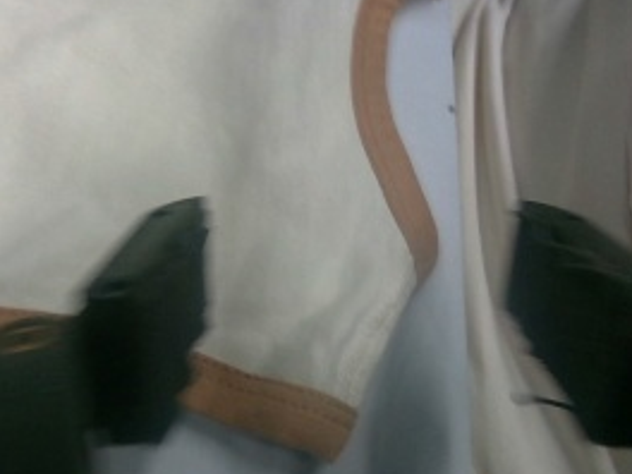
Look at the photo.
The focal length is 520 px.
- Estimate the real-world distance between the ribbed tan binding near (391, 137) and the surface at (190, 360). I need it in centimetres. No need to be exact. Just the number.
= 9
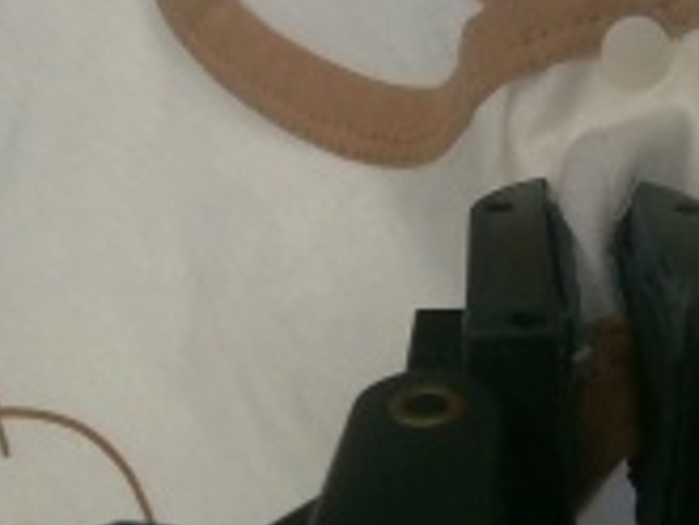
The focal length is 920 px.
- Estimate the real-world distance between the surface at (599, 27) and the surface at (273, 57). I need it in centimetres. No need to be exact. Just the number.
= 6
